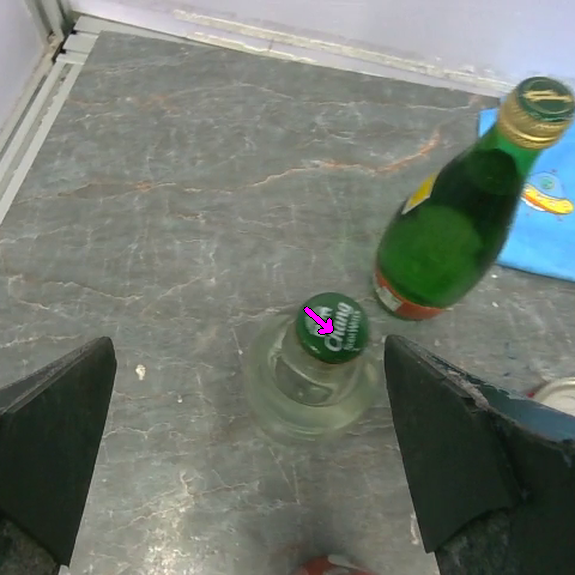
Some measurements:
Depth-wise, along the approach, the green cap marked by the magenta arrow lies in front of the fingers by 1.3 centimetres.
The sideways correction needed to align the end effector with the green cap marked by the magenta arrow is 2.9 centimetres to the right.
